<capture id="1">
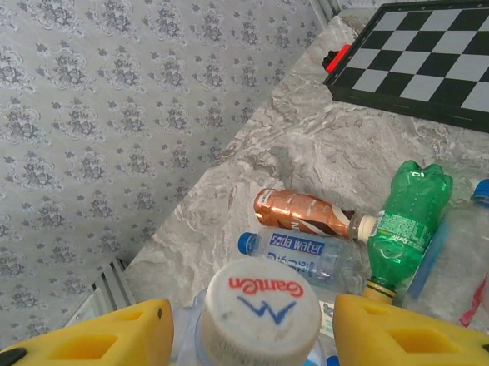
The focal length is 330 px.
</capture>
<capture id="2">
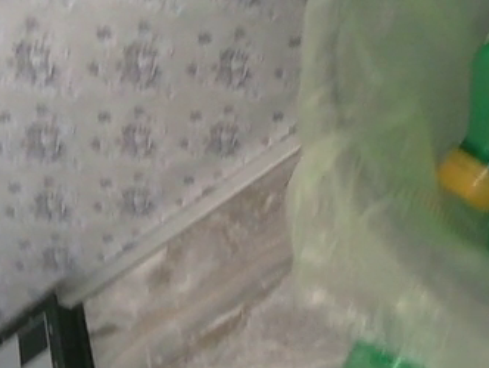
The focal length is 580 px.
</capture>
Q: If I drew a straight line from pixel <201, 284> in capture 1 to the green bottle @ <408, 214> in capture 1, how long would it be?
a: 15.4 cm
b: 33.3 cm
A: b
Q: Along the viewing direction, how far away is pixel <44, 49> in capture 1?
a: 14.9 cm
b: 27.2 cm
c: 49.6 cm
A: c
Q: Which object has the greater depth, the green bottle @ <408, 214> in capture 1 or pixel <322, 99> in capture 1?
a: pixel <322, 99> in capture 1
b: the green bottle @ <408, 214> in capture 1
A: a
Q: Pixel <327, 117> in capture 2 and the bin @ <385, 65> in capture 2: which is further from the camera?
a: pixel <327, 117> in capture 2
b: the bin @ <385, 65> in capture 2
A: b
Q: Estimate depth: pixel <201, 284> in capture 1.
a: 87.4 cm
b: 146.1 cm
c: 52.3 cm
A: c
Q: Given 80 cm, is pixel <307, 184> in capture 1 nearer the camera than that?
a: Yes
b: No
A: a
